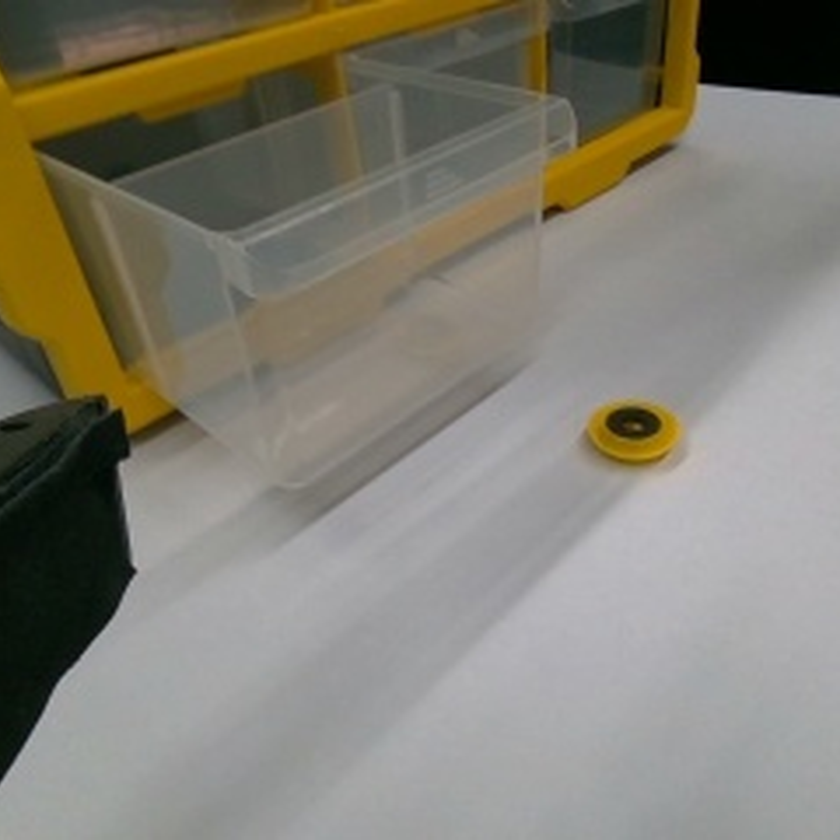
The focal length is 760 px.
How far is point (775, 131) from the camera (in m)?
0.494
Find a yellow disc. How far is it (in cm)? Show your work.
Location: (635, 428)
Opposite edges: (589, 430), (680, 430)
Size in pixels = 680 − 589 = 91 px
True size ≈ 2.9 cm
Depth = focal length × true size ÷ size in pixels = 760 × 2.9 ÷ 91 = 24.2 cm
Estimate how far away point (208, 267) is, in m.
0.176
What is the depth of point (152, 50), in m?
0.238
